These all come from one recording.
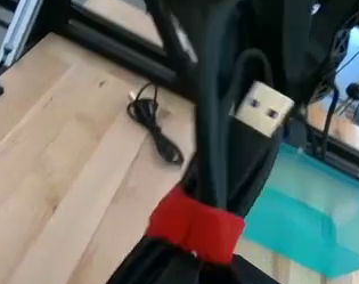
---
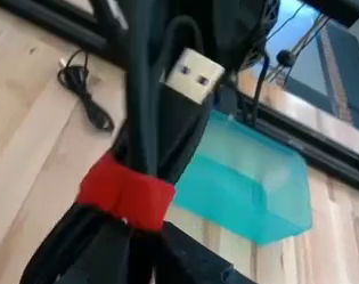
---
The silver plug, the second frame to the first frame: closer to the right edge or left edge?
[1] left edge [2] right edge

2

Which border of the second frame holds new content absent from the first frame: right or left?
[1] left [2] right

2

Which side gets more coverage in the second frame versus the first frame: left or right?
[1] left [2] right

2

